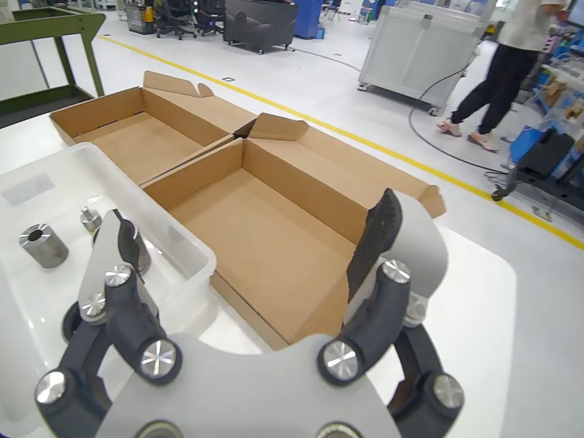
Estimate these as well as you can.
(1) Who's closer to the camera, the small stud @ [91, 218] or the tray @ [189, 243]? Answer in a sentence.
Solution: The tray is nearer the lens.
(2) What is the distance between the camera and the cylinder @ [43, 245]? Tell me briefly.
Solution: Somewhere near 29.1 cm.
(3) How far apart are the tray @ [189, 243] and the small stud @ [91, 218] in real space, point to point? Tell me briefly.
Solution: Around 16.8 cm, point to point.
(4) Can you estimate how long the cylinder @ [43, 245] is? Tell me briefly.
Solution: Around 6.1 cm, longest side.
